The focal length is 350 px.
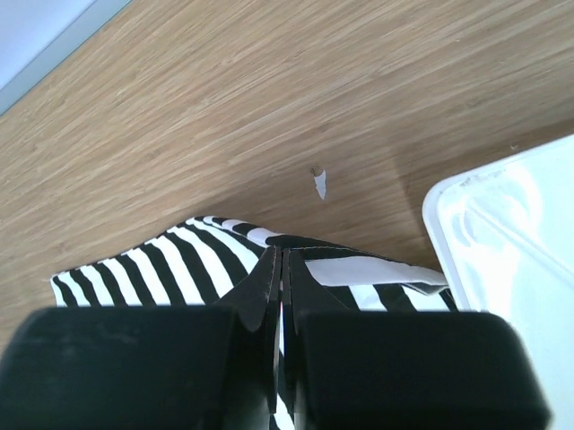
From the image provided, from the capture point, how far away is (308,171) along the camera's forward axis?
245 millimetres

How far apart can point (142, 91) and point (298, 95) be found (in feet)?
0.473

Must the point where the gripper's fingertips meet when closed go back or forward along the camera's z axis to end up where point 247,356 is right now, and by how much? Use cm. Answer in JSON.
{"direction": "back", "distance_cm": 10.3}

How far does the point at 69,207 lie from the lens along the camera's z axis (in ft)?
1.192

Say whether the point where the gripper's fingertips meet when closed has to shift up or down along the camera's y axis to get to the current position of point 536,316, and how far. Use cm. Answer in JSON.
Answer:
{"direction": "down", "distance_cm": 3.2}

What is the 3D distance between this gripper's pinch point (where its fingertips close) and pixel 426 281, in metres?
0.105

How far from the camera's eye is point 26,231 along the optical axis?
1.327 ft

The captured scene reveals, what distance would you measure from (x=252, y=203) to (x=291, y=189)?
0.114 feet

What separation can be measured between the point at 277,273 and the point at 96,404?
8.4 centimetres

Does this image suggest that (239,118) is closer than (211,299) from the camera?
Yes

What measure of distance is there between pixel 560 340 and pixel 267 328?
6.80 inches

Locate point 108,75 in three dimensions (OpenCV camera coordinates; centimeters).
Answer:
(-16.0, -12.4, 30.9)

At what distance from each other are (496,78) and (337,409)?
21.5cm

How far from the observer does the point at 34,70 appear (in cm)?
34.9

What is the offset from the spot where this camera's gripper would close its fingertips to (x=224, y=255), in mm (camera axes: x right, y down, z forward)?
(-49, 15, 137)

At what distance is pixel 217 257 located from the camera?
29.0cm

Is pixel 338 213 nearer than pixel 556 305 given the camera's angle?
No

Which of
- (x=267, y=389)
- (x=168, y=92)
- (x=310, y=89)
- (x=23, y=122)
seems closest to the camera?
(x=267, y=389)

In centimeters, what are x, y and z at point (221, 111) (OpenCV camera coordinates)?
(-5.1, -7.8, 26.7)

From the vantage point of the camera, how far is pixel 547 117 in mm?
183

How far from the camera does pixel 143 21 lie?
28.3cm

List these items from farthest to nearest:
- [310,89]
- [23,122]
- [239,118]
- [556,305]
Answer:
[23,122] > [239,118] > [310,89] > [556,305]

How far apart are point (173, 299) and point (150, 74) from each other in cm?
19.6

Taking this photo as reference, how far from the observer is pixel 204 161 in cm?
28.1

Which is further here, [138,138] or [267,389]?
[138,138]

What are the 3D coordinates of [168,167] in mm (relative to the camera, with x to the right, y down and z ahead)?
(-102, -40, 298)

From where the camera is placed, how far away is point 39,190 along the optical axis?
1.246 ft
